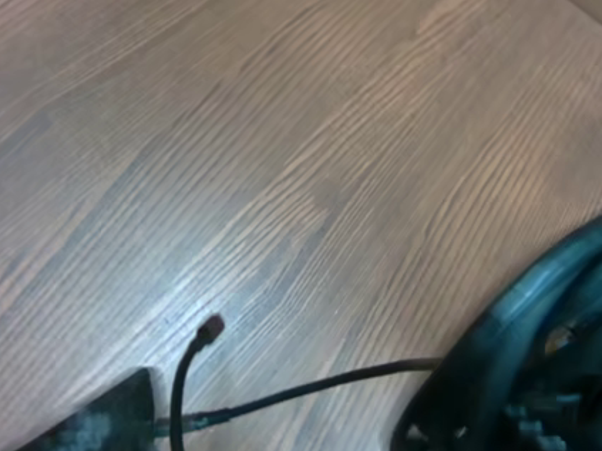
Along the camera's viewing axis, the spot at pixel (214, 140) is 50.9 cm out.
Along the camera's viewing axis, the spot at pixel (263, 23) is 57.3 cm out.
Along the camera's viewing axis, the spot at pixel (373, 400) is 44.3 cm out.
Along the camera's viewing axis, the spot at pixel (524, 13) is 66.2 cm out.
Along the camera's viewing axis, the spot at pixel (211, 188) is 48.9 cm out.
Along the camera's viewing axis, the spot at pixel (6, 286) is 42.6 cm out.
